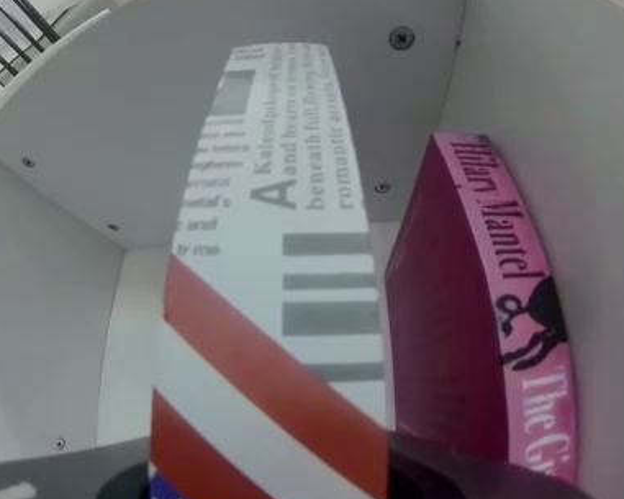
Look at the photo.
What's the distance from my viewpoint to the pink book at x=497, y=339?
7.0 cm
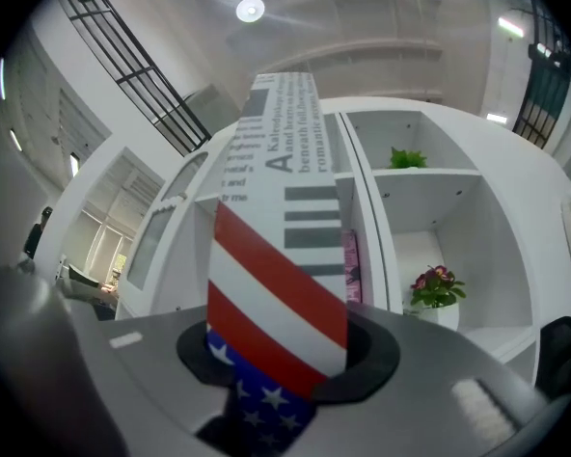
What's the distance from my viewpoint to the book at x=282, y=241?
6.1 cm
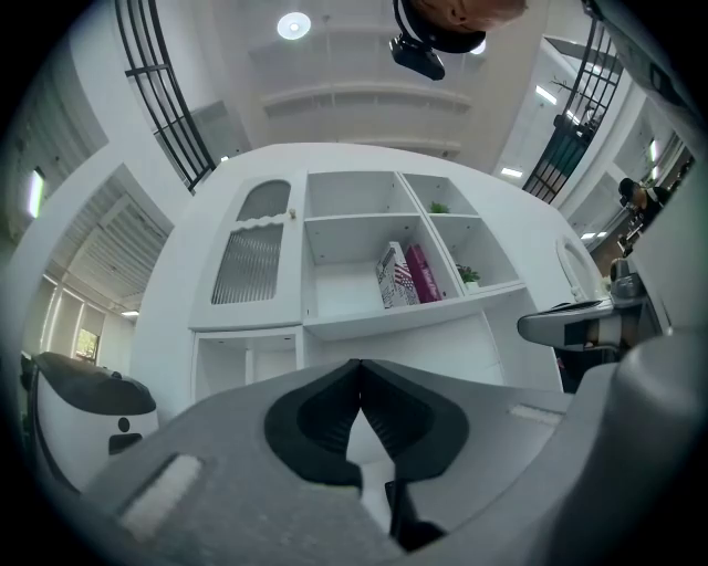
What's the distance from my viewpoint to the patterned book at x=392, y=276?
54.7 cm
